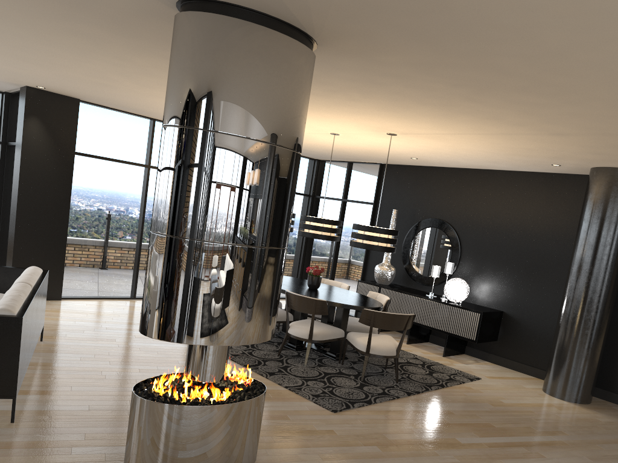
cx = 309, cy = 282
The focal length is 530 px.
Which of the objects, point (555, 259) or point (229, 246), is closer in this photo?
point (229, 246)

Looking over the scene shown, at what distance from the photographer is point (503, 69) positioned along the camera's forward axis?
316 centimetres

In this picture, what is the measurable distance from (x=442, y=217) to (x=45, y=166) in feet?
18.6

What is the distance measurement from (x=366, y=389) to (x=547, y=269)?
3.31 m

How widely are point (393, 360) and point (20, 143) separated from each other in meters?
5.47

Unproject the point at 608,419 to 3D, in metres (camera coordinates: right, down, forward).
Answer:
(3.28, 1.50, 5.83)

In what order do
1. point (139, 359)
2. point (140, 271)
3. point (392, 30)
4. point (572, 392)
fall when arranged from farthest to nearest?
point (140, 271) > point (572, 392) > point (139, 359) > point (392, 30)

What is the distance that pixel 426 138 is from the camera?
5.99m

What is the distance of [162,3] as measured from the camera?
2942 mm

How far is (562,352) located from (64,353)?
552 cm

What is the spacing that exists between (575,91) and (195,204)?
8.13 ft

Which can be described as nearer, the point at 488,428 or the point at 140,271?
the point at 488,428

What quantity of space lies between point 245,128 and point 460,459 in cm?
300

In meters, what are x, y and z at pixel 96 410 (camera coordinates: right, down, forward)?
(-1.62, 0.98, 4.07)

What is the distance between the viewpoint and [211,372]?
327 centimetres

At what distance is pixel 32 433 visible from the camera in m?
3.55

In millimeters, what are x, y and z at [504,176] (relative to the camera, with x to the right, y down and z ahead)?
(2777, -1512, 7578)

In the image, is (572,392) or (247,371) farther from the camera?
(572,392)

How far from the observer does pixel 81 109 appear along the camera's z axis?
283 inches

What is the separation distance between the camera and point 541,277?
7.18 m

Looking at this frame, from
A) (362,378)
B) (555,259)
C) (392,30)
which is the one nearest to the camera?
(392,30)

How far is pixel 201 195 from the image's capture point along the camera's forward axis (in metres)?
2.90

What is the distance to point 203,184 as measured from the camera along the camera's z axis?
2.89 meters
